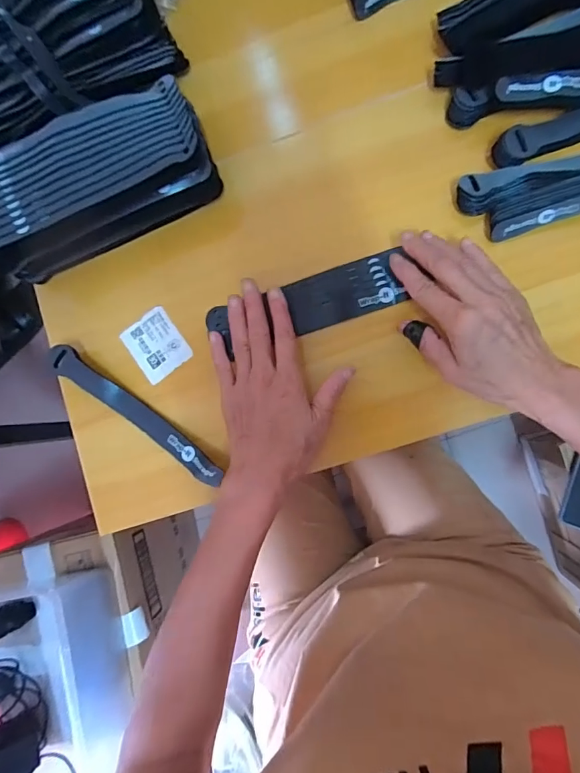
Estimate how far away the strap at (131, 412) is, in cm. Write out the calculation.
Edges: (50, 350), (222, 480)
Actual size ≈ 19.3 cm
Apparent size = √((222 − 50)² + (480 − 350)²) = 216 px
Focal length ≈ 430 px
Depth = focal length × actual size ÷ apparent size = 430 × 19.3 ÷ 216 = 38.4 cm
